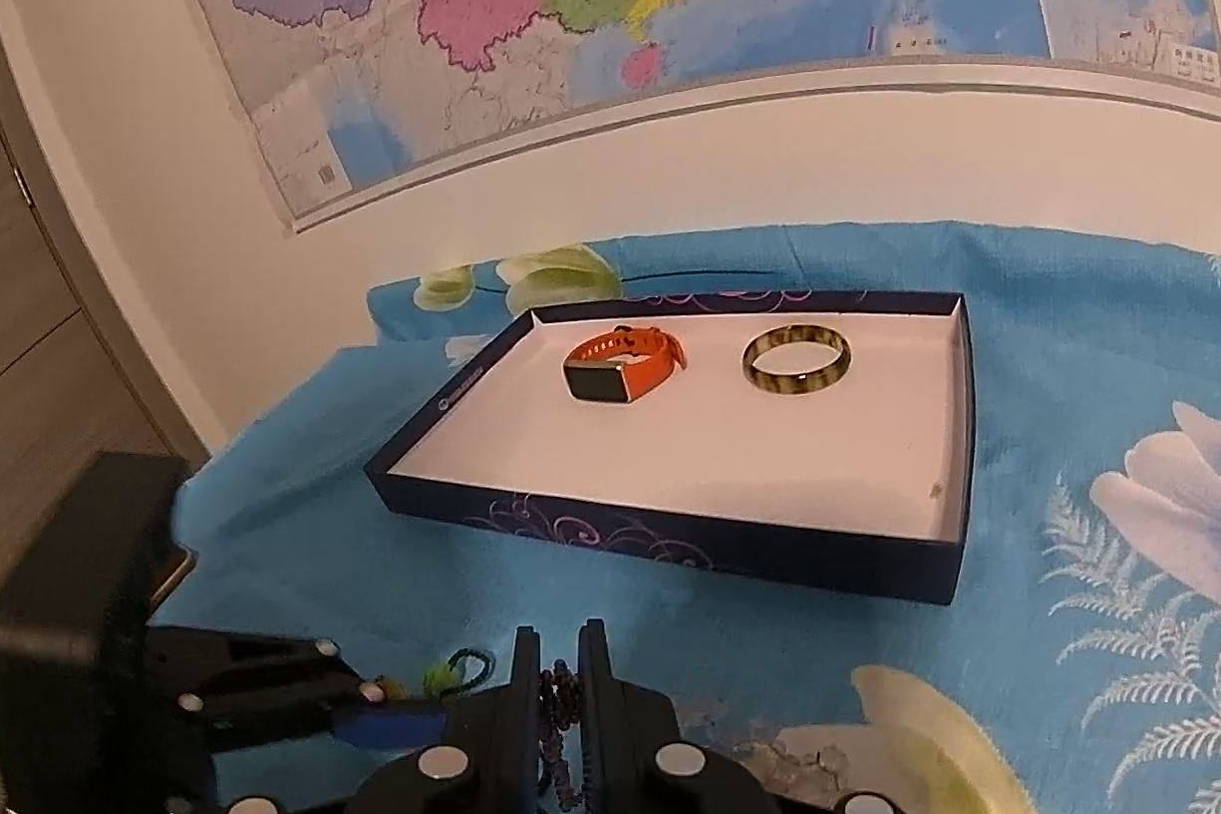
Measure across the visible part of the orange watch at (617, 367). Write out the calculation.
Physical span ≈ 7.0 cm
Endpoints: (569, 388), (678, 341)
Span in the image = √((678 - 569)² + (388 - 341)²) = 119 px
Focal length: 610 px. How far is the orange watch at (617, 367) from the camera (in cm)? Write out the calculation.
Distance from the camera = focal length · physical span / span in the image = 610 · 7.0 / 119 = 35.9 cm
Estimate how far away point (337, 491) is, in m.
0.388
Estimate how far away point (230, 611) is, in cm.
32.6
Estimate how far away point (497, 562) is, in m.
0.282
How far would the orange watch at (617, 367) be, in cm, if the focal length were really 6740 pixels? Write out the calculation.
Distance from the camera = focal length · physical span / span in the image = 6740 · 7.0 / 119 = 396.5 cm
